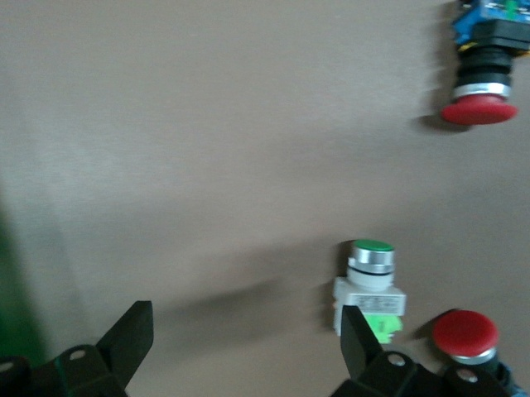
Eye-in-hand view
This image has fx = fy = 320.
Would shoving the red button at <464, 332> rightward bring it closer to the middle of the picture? no
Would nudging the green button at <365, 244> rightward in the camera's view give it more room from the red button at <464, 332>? no
